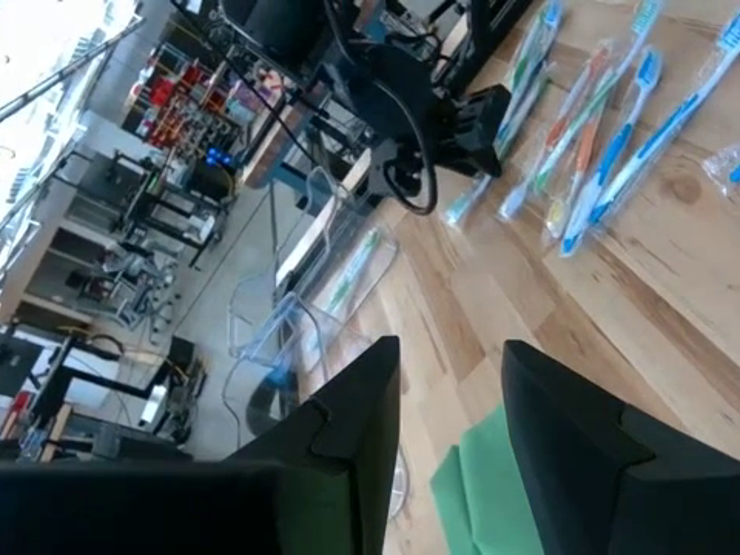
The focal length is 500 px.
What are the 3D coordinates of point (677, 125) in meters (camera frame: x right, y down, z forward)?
(0.264, -0.131, 0.407)

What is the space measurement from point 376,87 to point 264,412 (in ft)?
1.794

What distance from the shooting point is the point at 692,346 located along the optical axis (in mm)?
316

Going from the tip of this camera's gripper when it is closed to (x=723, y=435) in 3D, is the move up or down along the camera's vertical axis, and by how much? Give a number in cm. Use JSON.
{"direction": "down", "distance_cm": 7.4}

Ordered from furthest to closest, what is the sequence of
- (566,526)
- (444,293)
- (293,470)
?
(444,293) → (566,526) → (293,470)

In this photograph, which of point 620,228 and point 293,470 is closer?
point 293,470

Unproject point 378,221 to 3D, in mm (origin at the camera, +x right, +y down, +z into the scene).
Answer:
(16, -95, 846)

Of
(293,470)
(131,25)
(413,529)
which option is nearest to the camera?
(293,470)

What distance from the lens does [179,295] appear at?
18.238ft

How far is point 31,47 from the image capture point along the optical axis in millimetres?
4849

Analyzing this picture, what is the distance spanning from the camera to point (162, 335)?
5.258m

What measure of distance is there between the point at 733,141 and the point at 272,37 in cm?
38.4

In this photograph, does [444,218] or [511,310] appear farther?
[444,218]

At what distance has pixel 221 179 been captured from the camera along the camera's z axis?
5.604m

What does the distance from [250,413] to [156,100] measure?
17.062ft

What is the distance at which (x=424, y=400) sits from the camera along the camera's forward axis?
20.84 inches

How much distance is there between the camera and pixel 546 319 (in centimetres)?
43.6

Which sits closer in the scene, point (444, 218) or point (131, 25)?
point (444, 218)

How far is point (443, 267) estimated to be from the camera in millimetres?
618

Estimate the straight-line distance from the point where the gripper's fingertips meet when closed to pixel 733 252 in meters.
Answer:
0.316

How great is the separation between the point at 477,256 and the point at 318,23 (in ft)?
0.950

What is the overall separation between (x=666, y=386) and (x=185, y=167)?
5648 millimetres

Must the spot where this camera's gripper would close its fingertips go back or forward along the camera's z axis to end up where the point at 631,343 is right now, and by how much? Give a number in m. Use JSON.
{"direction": "forward", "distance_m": 0.248}

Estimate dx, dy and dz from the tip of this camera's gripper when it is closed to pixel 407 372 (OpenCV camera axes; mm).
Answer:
(25, 90, 473)

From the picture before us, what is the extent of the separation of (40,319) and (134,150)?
1.887 meters

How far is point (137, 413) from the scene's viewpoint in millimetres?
4666

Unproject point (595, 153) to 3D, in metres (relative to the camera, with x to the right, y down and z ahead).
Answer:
(0.223, -0.123, 0.475)
